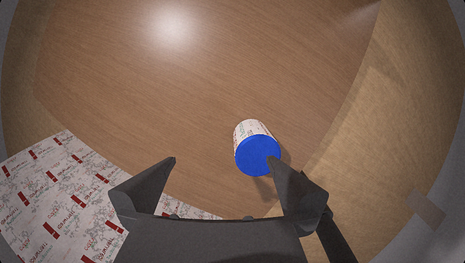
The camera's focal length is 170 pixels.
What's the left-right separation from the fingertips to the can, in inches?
1.8 inches right.
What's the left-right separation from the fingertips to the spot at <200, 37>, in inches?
2.0 inches left.
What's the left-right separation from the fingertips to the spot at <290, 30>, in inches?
5.3 inches right.
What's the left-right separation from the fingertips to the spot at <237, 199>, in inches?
1.0 inches right.
